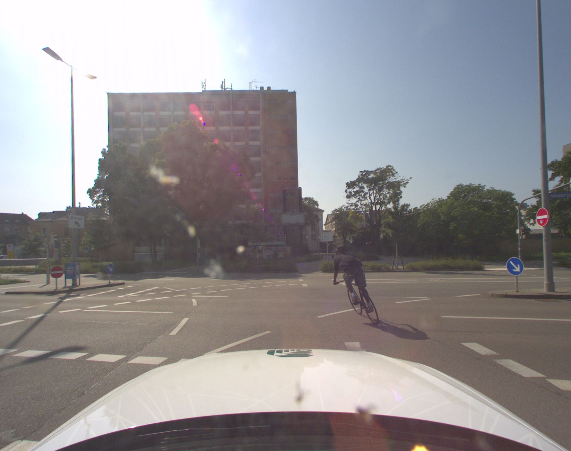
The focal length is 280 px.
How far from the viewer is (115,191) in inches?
1569

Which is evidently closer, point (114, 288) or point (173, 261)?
point (114, 288)

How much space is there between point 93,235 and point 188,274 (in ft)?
42.3

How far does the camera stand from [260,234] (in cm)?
2450

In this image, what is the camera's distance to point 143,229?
107 feet

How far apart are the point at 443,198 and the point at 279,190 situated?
128 feet

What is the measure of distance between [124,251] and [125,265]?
2416cm

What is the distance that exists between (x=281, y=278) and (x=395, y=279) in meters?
6.93

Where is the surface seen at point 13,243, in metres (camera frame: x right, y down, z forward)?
(-37.13, 2.54, 37.38)

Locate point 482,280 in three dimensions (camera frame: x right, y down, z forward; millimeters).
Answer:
(10011, 2787, 13826)

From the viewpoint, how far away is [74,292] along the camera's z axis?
12650 mm

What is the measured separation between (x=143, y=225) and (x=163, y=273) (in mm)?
8709

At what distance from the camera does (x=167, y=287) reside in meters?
13.7

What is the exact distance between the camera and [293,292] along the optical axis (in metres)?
10.7

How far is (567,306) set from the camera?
6891 mm

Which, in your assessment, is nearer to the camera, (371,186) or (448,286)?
(448,286)

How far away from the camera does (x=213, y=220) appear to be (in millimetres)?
36166

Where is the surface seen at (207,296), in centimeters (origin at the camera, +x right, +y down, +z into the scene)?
(-294, 265, 1017)

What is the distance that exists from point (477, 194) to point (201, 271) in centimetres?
2773

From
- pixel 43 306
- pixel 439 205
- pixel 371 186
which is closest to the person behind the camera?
pixel 43 306

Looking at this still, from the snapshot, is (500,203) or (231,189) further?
(231,189)

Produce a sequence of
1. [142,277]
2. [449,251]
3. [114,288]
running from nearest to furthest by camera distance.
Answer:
[114,288] → [142,277] → [449,251]

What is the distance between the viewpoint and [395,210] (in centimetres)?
2298
